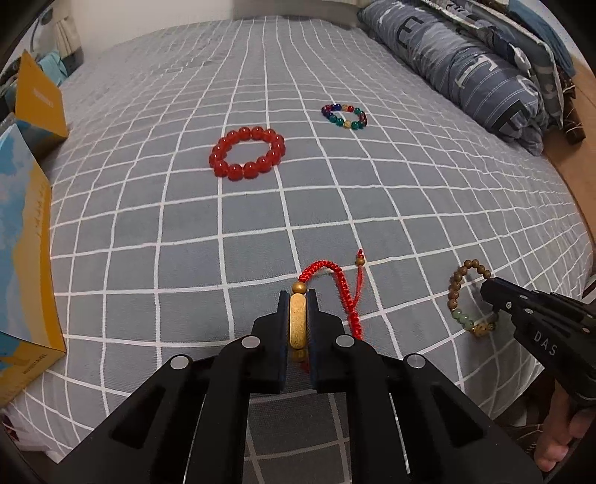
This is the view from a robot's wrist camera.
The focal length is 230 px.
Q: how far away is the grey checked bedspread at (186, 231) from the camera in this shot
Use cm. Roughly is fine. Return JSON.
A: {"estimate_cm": 16}
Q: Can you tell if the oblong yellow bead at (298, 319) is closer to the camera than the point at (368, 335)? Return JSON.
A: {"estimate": true}
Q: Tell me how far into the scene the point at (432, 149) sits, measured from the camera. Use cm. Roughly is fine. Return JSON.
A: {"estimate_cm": 26}
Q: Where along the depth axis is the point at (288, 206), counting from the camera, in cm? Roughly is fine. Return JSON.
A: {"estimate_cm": 18}
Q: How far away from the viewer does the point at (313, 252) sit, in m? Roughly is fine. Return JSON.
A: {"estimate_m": 0.16}
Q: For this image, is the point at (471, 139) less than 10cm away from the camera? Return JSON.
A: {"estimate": false}
